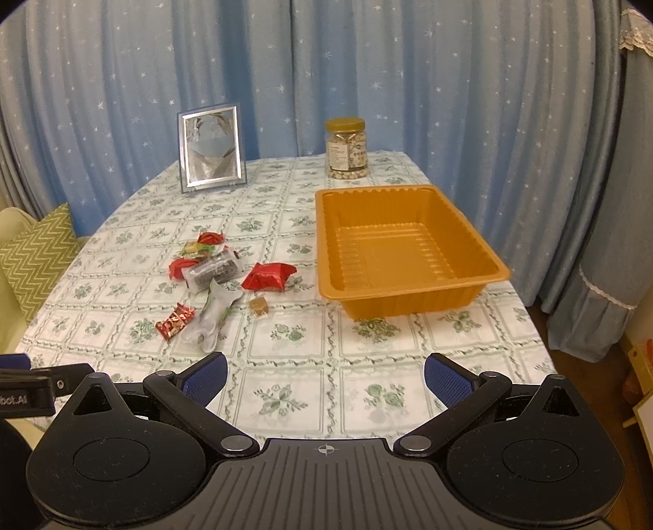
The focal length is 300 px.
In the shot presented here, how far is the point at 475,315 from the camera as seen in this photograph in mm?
344

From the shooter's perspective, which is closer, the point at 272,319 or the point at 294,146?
the point at 272,319

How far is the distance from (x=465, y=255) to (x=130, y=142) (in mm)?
1118

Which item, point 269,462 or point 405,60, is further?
point 405,60

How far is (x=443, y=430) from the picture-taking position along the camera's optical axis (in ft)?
0.197

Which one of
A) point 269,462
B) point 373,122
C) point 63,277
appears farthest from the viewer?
point 373,122

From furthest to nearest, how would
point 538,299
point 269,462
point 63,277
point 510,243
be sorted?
point 538,299, point 510,243, point 63,277, point 269,462

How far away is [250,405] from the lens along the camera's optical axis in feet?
0.900

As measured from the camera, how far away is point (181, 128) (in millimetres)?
639

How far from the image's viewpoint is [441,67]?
75.9cm

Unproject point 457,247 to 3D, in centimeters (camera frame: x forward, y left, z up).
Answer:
(40.4, -18.7, 4.9)

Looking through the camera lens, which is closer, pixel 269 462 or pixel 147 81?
pixel 269 462

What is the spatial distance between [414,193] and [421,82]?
60.2 cm

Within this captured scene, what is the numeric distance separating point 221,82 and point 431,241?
0.814m

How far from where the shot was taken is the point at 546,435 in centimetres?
4.9

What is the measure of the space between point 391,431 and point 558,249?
1.375 metres

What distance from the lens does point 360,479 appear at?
47mm

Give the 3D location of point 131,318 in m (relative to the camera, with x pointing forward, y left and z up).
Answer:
(0.375, 0.279, -0.052)

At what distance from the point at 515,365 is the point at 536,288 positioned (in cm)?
126.6

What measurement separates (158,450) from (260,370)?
0.873ft

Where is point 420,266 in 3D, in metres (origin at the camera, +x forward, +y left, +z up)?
(0.429, -0.138, 0.022)

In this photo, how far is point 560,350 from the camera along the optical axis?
1.103 meters

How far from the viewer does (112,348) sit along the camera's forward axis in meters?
0.330
